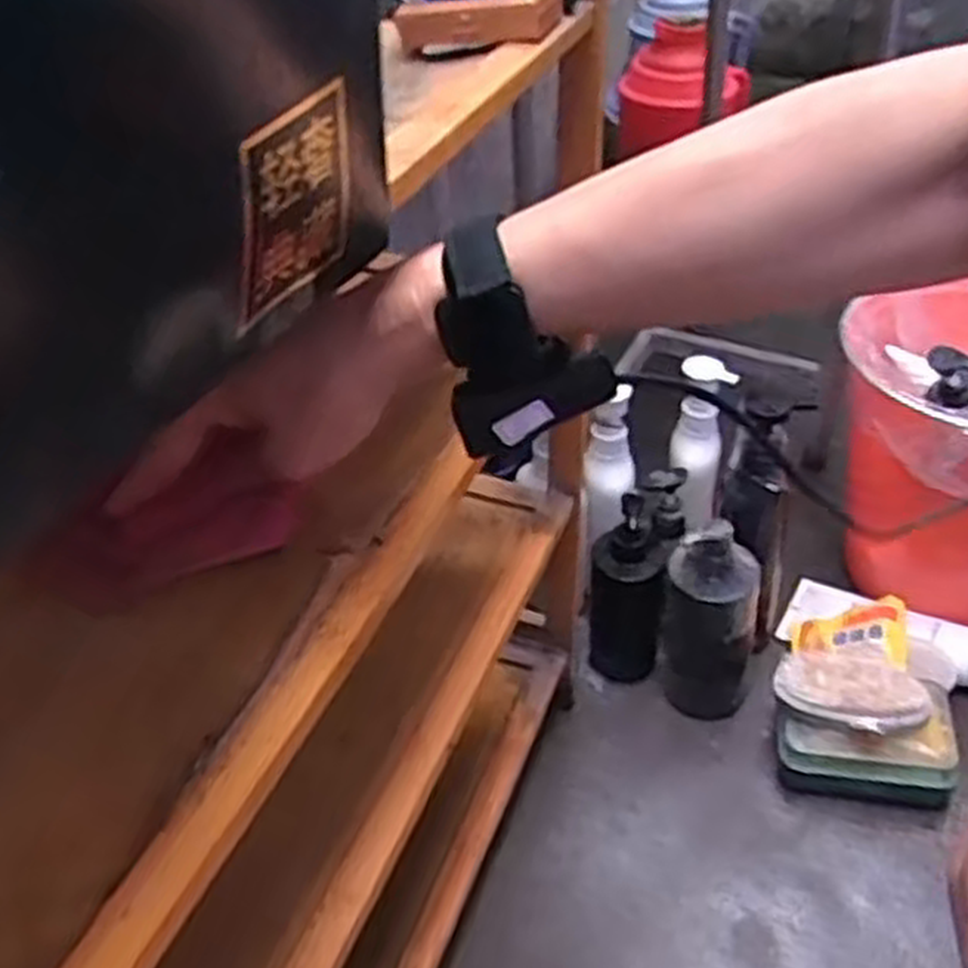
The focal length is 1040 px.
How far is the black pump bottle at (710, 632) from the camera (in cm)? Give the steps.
Edge pixels: (719, 520), (701, 720)
True span ≈ 17.4 cm
Span in the image = √((719 - 701)² + (720 - 520)²) = 201 px
Distance from the camera = focal length × true span / span in the image = 1040 × 17.4 / 201 = 90.0 cm
